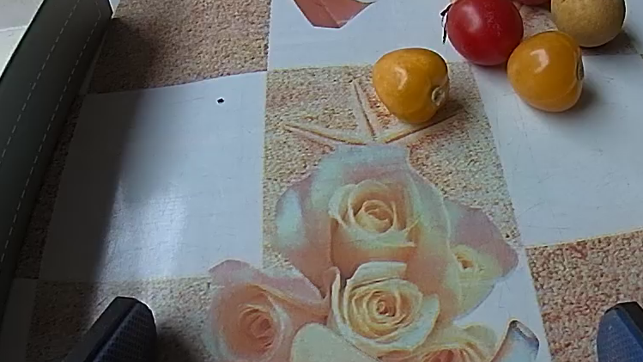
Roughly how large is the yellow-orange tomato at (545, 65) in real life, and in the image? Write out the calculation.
True span ~ 2.2 cm
Edge pixels: (545, 32), (545, 110)
Span in the image = 110 - 32 = 78 px
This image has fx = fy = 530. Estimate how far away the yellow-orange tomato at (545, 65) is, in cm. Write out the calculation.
Depth = focal length * true span / span in the image = 530 * 2.2 / 78 = 14.9 cm
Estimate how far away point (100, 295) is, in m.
0.115
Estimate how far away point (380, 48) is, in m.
0.166
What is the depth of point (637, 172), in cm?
13.8
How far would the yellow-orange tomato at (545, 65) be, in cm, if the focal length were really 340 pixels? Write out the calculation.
Depth = focal length * true span / span in the image = 340 * 2.2 / 78 = 9.6 cm
